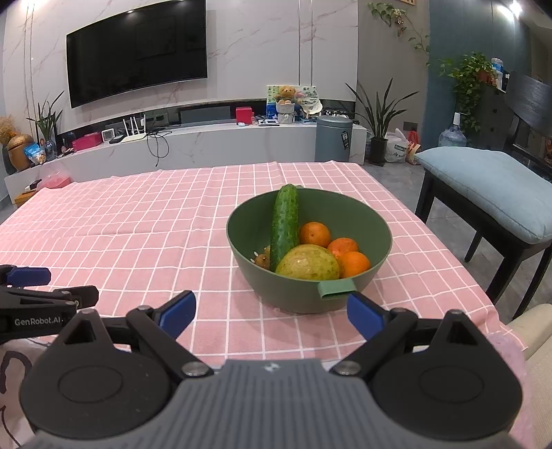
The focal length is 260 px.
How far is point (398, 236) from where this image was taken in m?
0.417

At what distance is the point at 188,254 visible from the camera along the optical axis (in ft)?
1.240

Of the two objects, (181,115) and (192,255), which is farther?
(181,115)

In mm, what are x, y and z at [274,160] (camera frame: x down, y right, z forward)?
(-532, -2, 1858)

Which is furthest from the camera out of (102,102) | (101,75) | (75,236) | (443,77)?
(443,77)

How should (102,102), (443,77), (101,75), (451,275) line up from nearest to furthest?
(451,275)
(101,75)
(102,102)
(443,77)

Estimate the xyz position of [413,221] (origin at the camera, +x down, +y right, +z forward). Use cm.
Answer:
(-2.3, 27.6, 46.0)

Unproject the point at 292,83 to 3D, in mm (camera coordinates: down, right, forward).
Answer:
(-1178, 139, 1785)

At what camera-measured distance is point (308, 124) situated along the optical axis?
1781 millimetres

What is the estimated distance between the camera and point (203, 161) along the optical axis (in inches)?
70.43

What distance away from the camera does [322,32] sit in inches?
61.30

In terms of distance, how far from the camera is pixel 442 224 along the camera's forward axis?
1.213 metres

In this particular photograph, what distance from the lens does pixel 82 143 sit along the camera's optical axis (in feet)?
5.399

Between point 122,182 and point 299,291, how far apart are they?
2.180ft

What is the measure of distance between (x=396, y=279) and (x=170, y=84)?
2.037 m

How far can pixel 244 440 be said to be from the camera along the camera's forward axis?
35mm

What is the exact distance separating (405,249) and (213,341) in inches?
12.71

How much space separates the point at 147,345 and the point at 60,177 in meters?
2.411

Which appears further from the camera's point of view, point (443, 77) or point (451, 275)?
point (443, 77)

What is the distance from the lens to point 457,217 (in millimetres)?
1281

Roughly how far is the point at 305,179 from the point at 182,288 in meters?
0.418

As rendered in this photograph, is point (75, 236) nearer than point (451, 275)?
No

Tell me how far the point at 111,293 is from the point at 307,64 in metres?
2.048
